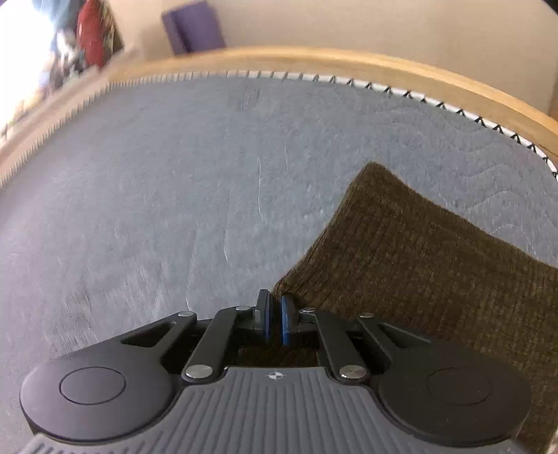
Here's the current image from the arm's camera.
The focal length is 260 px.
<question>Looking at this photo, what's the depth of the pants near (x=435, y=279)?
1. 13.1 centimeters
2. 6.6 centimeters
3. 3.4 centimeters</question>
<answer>1. 13.1 centimeters</answer>
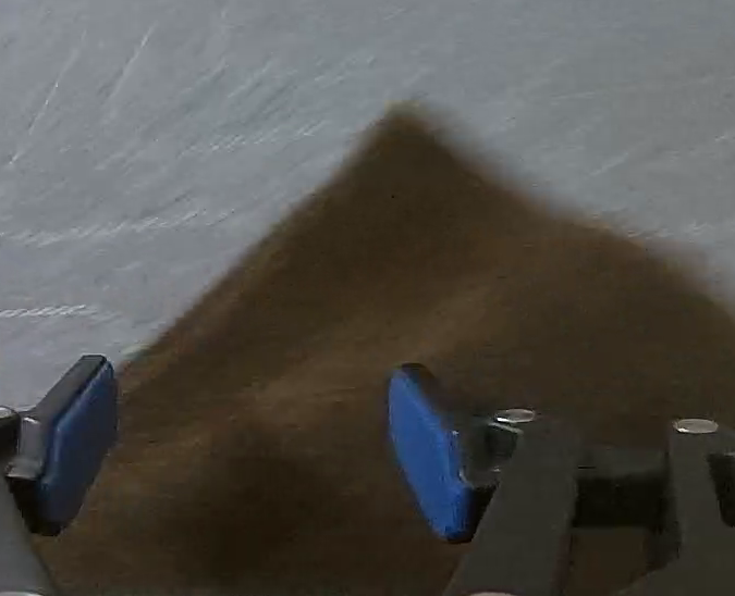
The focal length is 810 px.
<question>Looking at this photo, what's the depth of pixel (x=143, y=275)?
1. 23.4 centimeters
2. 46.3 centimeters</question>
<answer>1. 23.4 centimeters</answer>
